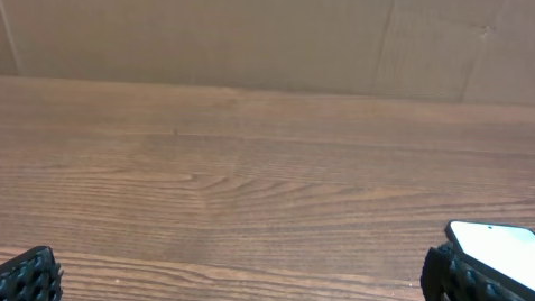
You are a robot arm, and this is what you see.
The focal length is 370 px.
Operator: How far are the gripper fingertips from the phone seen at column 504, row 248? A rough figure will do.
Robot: 324 mm
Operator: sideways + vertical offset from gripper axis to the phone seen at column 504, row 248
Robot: right: 233 mm / down: 150 mm
